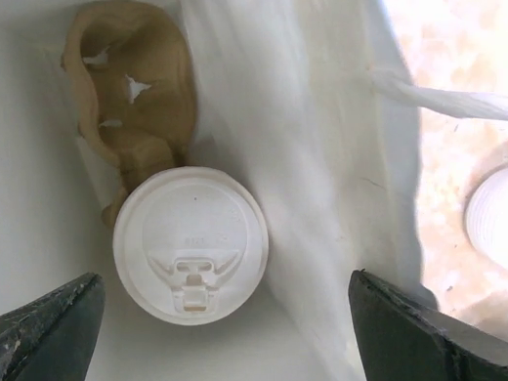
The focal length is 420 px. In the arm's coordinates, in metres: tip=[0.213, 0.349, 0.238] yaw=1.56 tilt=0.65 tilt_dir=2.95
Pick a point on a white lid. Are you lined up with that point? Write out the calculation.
White lid: pixel (190, 229)
Where the gripper would land if lowered straight down: (208, 219)
Error right in the picture ≈ -0.010 m
Error up in the picture ≈ -0.005 m
Picture right, in the arm's axes = (cos(yaw), sin(yaw)) = (cos(1.56), sin(1.56)) = (0.011, 1.000)
Picture up, in the arm's axes = (-sin(yaw), cos(yaw)) = (-1.000, 0.011)
Move = error right × picture right + error up × picture up = -0.010 × (0.011, 1.000) + (-0.005) × (-1.000, 0.011) = (0.005, -0.010) m
New position = tip + move = (0.213, 0.349) + (0.005, -0.010) = (0.218, 0.339) m
Distance to move = √(0.005² + (-0.010)²) = 0.011 m
Lined up (within 0.02 m)? 0.011 < 0.02, so yes
